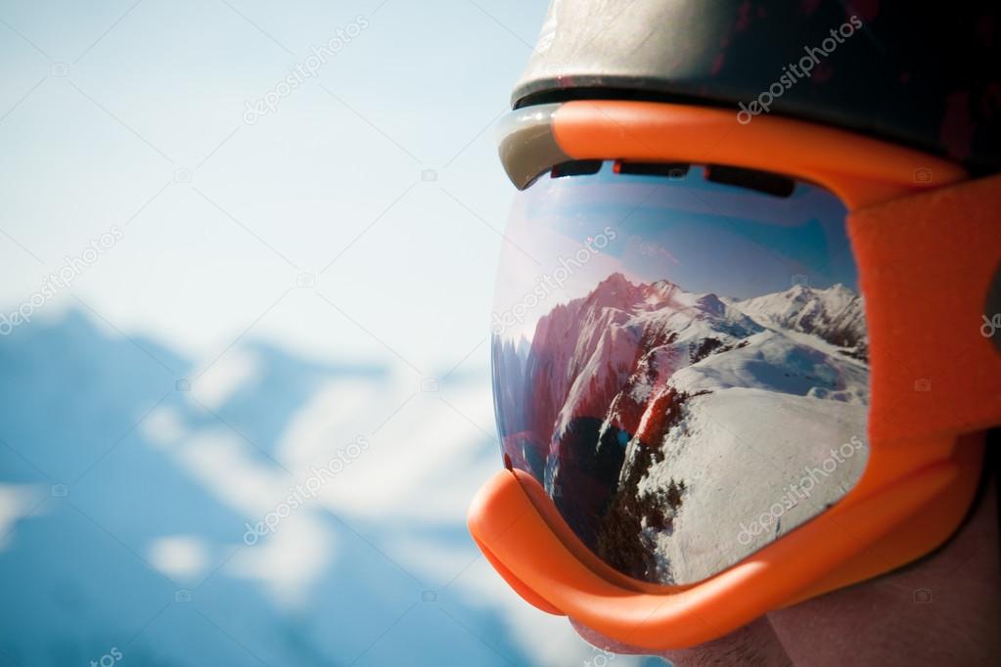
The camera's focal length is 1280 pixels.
What's the range from the camera to the mirrored lens at (679,358)? Measure in m. Return JSON. Answer: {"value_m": 0.30}
